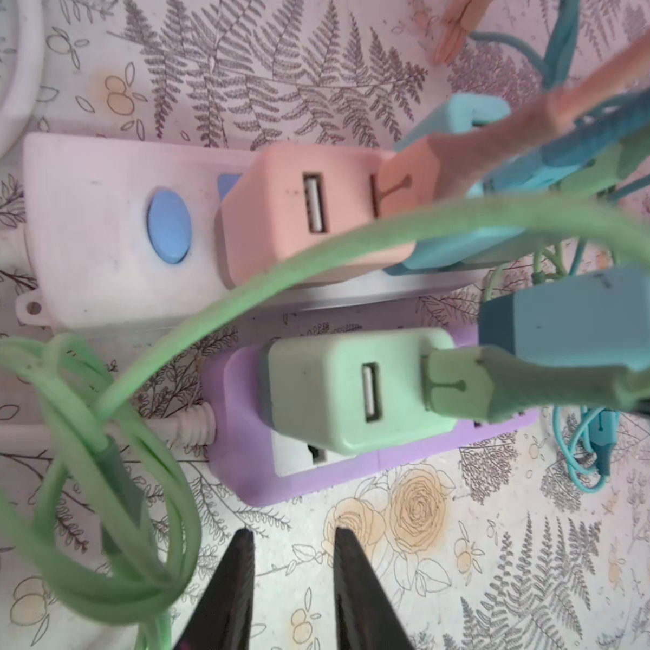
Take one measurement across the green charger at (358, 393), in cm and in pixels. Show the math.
Real size ≈ 4.1 cm
Endpoints: (270, 401), (422, 388)
Apparent size = sqrt((422 - 270)^2 + (401 - 388)^2) = 153 px
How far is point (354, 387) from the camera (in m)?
0.080
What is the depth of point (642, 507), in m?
0.281
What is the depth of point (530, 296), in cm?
10.8
